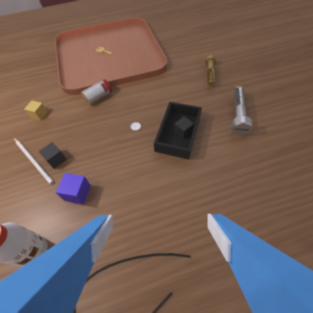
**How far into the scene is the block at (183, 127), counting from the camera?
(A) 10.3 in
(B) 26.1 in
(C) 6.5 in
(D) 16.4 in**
(D) 16.4 in

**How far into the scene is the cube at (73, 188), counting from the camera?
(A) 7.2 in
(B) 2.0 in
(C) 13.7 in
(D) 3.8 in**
(C) 13.7 in

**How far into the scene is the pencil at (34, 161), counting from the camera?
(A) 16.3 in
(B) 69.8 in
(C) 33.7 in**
(A) 16.3 in

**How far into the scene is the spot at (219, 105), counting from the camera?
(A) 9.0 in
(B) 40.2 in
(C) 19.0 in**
(C) 19.0 in

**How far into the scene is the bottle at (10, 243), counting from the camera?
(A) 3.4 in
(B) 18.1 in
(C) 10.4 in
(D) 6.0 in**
(C) 10.4 in

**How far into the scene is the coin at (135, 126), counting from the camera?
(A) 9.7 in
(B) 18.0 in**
(B) 18.0 in

